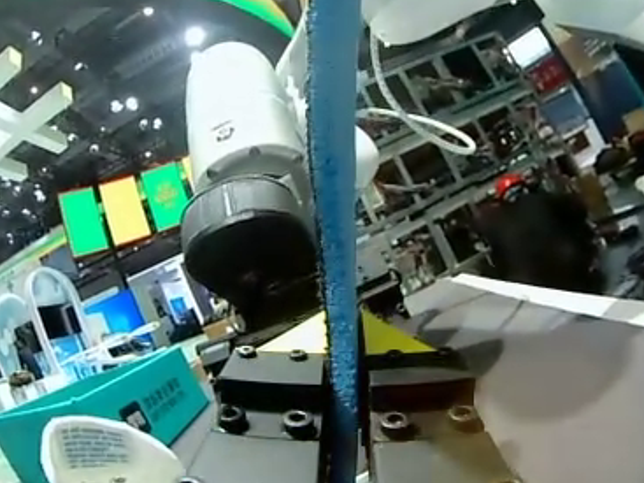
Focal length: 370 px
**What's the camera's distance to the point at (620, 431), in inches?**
6.3 in.

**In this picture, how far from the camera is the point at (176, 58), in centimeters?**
552.0 cm.

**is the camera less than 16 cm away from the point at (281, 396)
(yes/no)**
Yes.

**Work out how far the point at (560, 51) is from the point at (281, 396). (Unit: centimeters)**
655.6 cm.

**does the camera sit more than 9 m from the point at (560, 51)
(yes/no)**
No.

